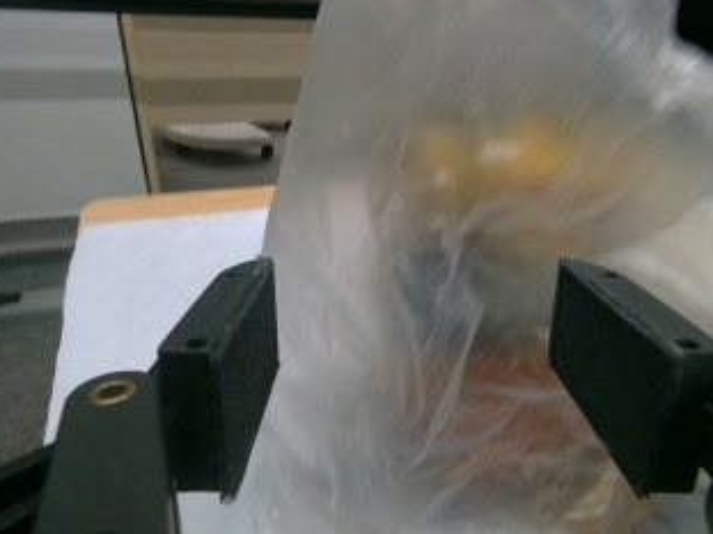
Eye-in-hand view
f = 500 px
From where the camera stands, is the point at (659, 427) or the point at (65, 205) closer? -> point at (659, 427)
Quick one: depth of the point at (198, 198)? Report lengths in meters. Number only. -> 0.560
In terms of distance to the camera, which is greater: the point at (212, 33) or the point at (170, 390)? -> point at (212, 33)
